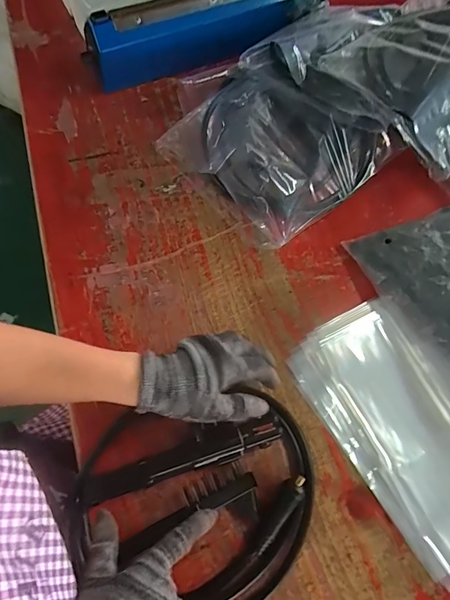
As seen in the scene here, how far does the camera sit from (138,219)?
0.513 meters

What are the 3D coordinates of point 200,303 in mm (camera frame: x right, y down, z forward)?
(-30, 4, 472)

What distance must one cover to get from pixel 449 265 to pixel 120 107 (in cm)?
51.3

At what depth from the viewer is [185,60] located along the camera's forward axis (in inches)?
25.24

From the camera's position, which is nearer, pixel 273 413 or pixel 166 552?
pixel 166 552

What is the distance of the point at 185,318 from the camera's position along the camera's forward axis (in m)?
0.463

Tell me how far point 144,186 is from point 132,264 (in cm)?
12.3

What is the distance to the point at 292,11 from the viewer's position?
650mm

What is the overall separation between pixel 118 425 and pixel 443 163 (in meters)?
0.514

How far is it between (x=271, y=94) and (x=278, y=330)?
0.352 metres

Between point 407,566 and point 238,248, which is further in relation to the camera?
point 238,248

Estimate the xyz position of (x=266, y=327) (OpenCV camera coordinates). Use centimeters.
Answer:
(5.1, 3.3, 46.7)

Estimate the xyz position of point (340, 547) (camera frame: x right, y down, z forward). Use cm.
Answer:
(11.6, 24.8, 38.5)

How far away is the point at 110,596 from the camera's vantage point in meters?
0.286

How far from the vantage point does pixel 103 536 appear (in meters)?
0.326

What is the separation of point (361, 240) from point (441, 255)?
0.309 feet

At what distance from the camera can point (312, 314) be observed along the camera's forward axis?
0.474 m

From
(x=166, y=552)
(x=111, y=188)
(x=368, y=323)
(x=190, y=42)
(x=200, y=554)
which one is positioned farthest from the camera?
(x=190, y=42)

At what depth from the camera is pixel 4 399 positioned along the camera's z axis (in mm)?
326

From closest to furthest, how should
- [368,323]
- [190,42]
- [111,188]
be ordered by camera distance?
[368,323], [111,188], [190,42]

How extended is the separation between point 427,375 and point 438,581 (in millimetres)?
207

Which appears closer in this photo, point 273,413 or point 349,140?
point 273,413

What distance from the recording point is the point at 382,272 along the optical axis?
0.473 metres
